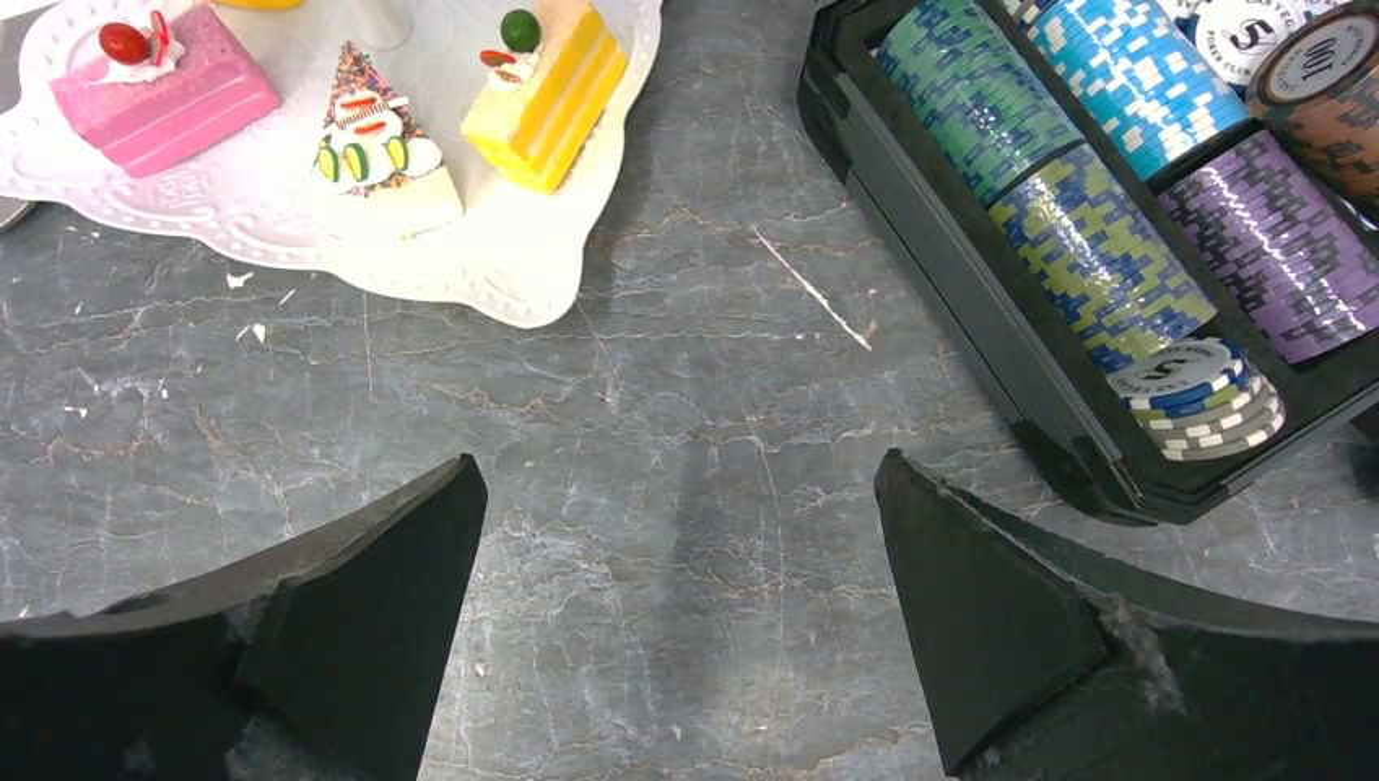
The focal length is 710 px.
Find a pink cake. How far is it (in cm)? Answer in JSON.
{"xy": [155, 121], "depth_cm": 26.7}
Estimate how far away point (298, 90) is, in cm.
29.7
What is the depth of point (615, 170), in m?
0.268
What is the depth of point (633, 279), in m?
0.282
